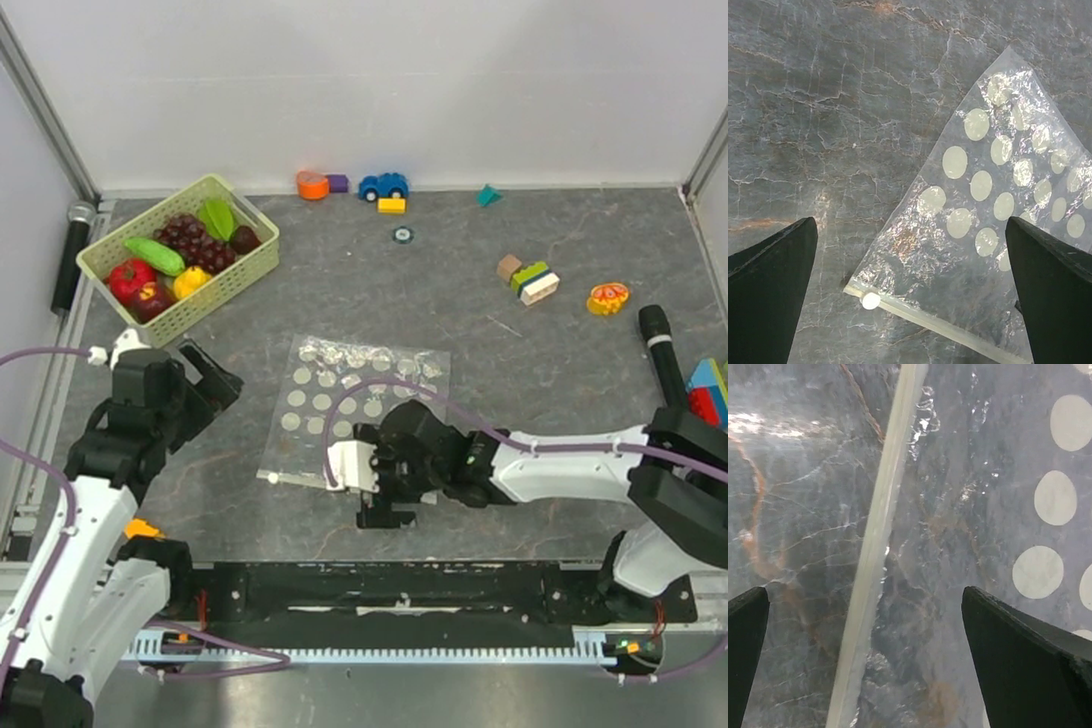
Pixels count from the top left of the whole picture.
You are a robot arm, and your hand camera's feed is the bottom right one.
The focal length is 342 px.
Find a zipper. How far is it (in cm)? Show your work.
Pixel: (878, 545)
Edge pixels: (861, 550), (886, 555)
Size in pixels = √((886 - 861)² + (555 - 550)²) = 25 px
Physical size ≈ 1.3 cm
Depth = focal length × physical size / size in pixels = 342 × 1.3 / 25 = 17.8 cm
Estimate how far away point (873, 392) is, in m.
0.16
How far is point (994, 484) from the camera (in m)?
0.18
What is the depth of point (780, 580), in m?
0.16
